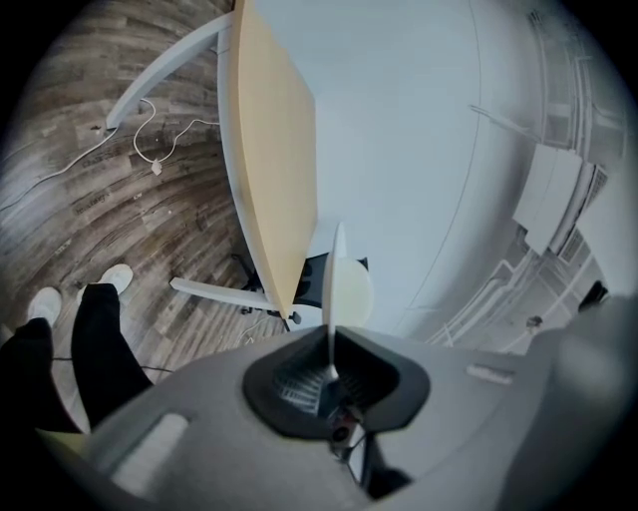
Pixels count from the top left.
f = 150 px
1. What's the z-distance of the table seen at (x=270, y=151) from the camera? Answer in metres. Roughly is fine.
Maybe 0.4 metres.
2. From this vantage point, how far off is the spot at (x=318, y=292)? Answer in metres. Roughly is fine.
About 1.1 metres.
3. From this vantage point, how far off is the spot at (x=428, y=272)? Answer in metres. Roughly is fine.
It's roughly 1.8 metres from the lens.
4. Please report the distance between the lens and the spot at (x=454, y=216). Answer in metres. Roughly is fine.
I'd say 1.3 metres.
5. Pick the nearer of the spot at (x=187, y=200) and the spot at (x=462, y=237).
Going with the spot at (x=187, y=200).
6. please estimate depth for the spot at (x=201, y=272)
Answer in metres. Roughly is fine.
It's 0.9 metres away.
7. I need the actual distance from the spot at (x=201, y=272) to the table seen at (x=270, y=151), not the on-screen one. Answer in metres. Roughly is fine.
I get 1.0 metres.
8. How far back from the lens is the spot at (x=391, y=259)? Answer in metres. Roughly is fine.
That's 1.7 metres.
